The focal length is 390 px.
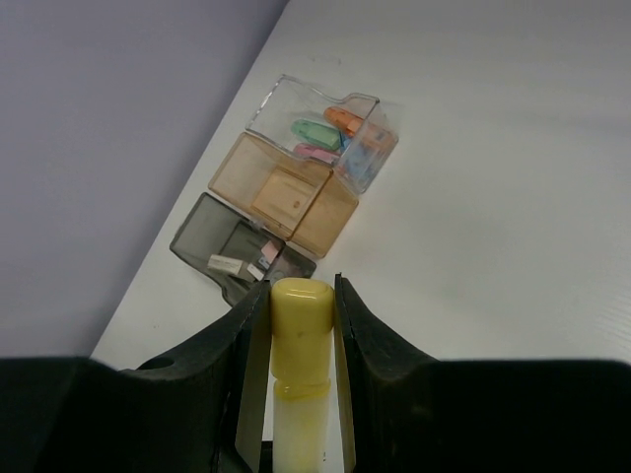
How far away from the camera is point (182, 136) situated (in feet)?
1.981

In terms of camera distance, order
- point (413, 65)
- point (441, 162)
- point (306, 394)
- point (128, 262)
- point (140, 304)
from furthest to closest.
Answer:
point (128, 262) → point (140, 304) → point (413, 65) → point (441, 162) → point (306, 394)

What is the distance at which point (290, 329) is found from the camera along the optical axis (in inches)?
5.49

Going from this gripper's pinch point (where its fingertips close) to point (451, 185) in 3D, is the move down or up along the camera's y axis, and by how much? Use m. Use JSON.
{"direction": "up", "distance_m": 0.069}

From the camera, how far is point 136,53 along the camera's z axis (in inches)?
20.54

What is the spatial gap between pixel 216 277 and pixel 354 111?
0.764ft

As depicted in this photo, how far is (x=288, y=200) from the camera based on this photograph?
46.9cm

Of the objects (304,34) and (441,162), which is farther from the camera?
(304,34)

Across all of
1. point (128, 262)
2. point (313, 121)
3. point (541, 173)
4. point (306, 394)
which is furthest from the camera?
point (128, 262)

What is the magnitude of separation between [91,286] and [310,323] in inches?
21.74

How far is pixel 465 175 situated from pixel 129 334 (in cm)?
48.2

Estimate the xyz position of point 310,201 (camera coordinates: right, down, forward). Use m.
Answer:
(-0.007, -0.035, 0.360)

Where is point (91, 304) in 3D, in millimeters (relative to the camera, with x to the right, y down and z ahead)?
(-342, 98, 584)

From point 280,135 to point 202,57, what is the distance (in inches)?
8.38

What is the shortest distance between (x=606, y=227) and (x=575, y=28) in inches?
7.88

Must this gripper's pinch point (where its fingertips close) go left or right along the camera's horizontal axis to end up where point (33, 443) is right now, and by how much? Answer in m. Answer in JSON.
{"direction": "left", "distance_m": 0.017}

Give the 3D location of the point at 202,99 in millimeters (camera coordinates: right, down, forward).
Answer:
(-180, -220, 607)

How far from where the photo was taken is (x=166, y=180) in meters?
0.607

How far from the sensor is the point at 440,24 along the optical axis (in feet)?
1.460

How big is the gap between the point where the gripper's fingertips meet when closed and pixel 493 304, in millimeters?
213

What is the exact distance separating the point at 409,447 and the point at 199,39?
2.125 feet

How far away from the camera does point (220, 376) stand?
0.068m

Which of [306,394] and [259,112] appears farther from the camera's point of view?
[259,112]

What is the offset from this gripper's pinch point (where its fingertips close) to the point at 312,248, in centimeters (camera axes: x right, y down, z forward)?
(0.0, -1.0, 24.0)

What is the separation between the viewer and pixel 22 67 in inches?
17.49

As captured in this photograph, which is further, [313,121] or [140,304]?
[140,304]

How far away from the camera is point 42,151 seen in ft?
1.584
